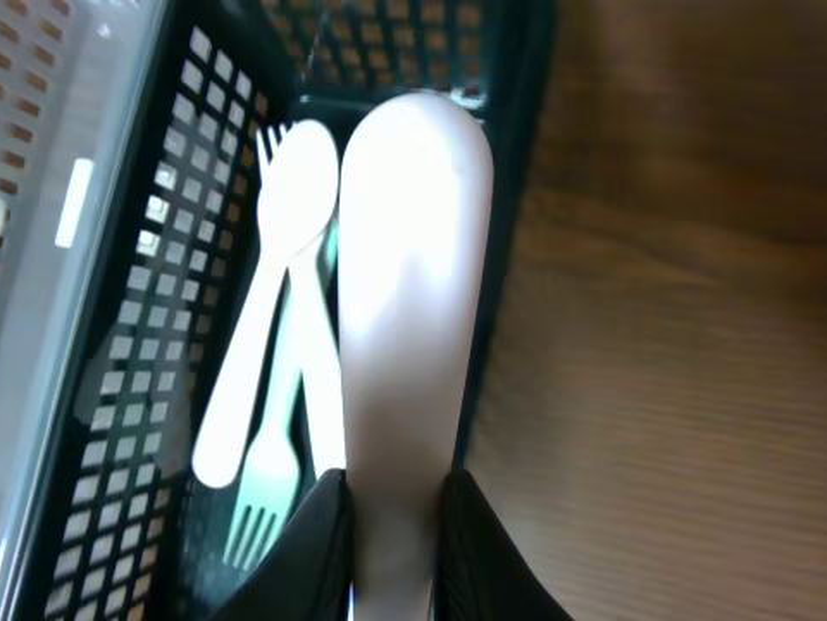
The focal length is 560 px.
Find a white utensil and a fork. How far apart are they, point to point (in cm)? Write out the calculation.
White utensil: at (298, 190), depth ~ 23.2 cm
Fork: at (271, 466), depth ~ 24.4 cm
Difference across the image ~ 11.9 cm
Depth difference = 24.4 - 23.2 = 1.2 cm
Total distance = sqrt(difference across the image**2 + depth difference**2) = sqrt(11.9**2 + 1.2**2) = 12.0 cm
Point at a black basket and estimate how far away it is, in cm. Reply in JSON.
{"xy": [130, 523], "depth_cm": 21.9}
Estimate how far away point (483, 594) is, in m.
0.061
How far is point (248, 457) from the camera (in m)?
0.246
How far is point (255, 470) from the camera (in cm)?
24.5
